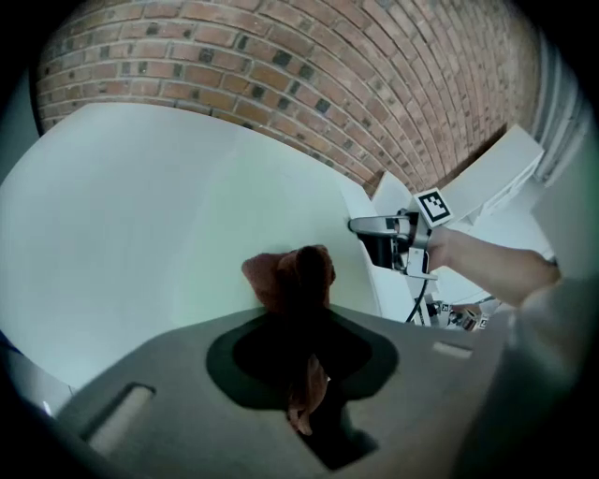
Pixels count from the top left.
If I'm looking through this camera, how far away is the point at x=404, y=216 in millimeters? Just the number.
216
Is the point at x=390, y=309 more in the foreground than the point at x=328, y=235? (Y/N)
N
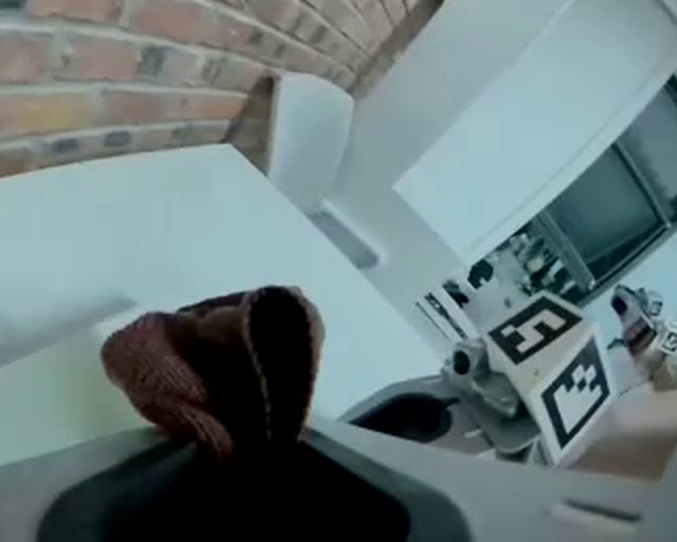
If I'm looking through this camera, how far away is the point at x=22, y=363 in millimeters? Just the number.
103
Is the point at x=314, y=185 more in the foreground than the point at x=9, y=98? (Y/N)
N
